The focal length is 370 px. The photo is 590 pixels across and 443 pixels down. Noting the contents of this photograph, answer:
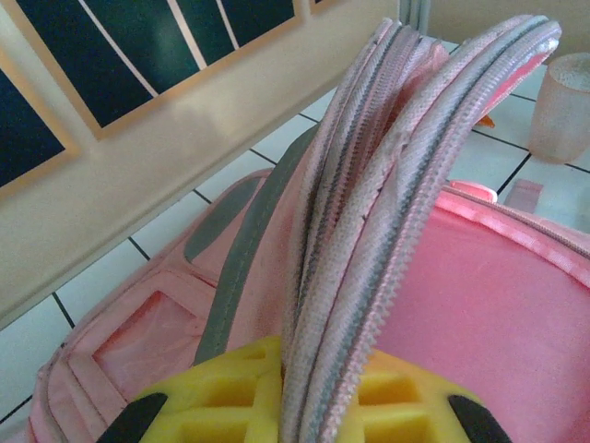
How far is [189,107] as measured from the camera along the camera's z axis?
1.513 feet

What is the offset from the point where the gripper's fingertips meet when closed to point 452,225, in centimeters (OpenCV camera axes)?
(12.0, -3.3, 18.3)

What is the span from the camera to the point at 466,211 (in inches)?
10.75

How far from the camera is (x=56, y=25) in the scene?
332 millimetres

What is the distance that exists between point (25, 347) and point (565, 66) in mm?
626

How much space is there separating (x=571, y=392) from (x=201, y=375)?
23.6cm

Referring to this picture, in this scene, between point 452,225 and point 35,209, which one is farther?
point 35,209

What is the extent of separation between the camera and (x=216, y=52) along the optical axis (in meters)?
0.46

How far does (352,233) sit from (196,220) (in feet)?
1.28

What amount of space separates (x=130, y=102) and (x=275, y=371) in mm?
417

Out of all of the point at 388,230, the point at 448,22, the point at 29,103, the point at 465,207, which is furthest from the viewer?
the point at 448,22

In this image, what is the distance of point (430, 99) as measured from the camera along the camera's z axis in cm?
7.1

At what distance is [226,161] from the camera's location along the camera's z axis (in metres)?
0.51

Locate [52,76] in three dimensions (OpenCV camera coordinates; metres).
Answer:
(-0.232, -0.142, 0.347)

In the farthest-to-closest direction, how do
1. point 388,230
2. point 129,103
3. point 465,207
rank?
point 129,103 → point 465,207 → point 388,230

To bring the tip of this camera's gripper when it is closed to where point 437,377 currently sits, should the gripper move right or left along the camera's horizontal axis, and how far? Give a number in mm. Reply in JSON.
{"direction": "right", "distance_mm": 27}

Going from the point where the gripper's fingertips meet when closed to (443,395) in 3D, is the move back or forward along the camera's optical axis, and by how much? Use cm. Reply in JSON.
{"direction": "back", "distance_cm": 2.9}

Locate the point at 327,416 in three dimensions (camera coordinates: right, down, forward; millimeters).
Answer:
(5, 29, 55)

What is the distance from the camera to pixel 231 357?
7.8 centimetres

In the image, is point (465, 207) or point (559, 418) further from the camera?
point (465, 207)

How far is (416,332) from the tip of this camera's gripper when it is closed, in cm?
16.9

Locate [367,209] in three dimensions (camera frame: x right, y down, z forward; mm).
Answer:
(13, -3, 65)

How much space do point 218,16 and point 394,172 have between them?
455 mm

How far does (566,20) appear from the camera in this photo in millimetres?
530

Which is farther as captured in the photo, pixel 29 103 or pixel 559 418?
pixel 29 103

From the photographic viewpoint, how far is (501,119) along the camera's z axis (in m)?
0.48

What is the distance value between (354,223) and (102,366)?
1.241 feet
